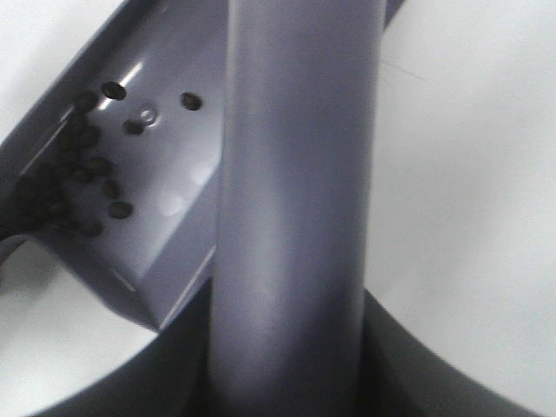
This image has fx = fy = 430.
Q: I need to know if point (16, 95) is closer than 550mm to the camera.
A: Yep
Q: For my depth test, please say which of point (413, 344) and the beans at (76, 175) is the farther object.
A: The beans at (76, 175)
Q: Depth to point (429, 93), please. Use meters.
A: 0.215m
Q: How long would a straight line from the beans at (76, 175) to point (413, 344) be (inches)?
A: 8.1in
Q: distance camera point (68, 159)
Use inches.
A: 9.2in
